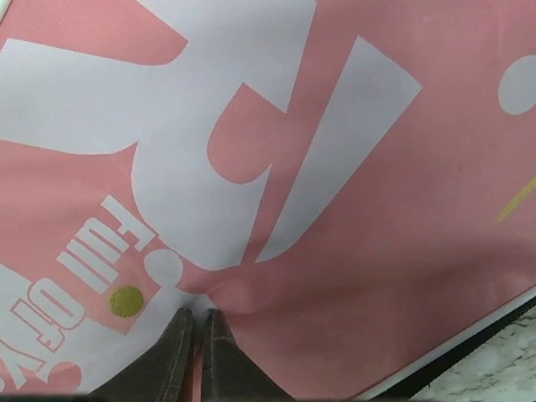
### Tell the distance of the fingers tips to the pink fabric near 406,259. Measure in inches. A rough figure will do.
3 in

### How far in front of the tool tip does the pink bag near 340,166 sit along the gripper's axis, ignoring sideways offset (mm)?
30 mm

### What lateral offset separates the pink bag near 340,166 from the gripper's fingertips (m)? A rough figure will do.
0.04 m to the right

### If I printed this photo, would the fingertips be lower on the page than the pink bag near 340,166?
yes

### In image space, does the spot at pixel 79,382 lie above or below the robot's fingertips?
below

